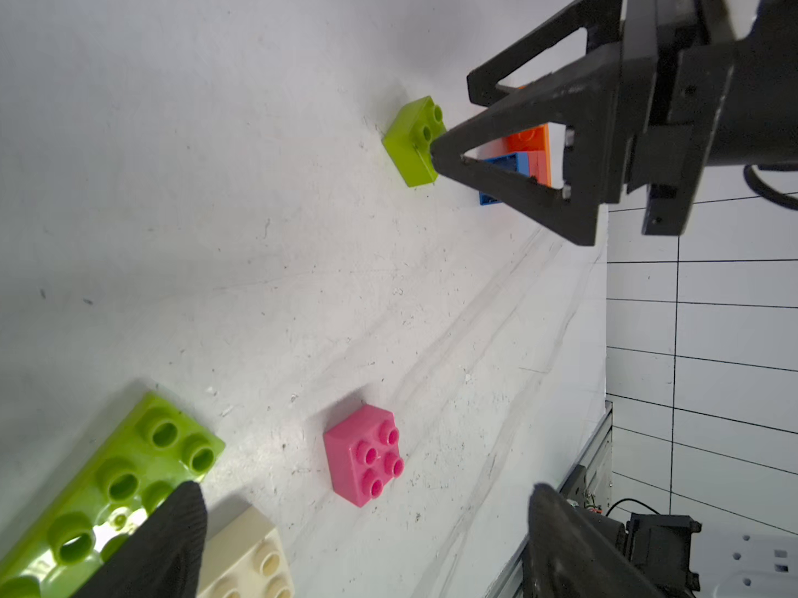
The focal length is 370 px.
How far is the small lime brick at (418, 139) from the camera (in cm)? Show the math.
True span: about 4.2 cm
Edge pixels: (402, 107), (437, 177)
Span in the image = sqrt((437 - 402)^2 + (177 - 107)^2) = 78 px
Depth = focal length * true span / span in the image = 370 * 4.2 / 78 = 19.9 cm
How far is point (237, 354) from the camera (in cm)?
14.6
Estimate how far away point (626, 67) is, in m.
0.124
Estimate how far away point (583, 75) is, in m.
0.133
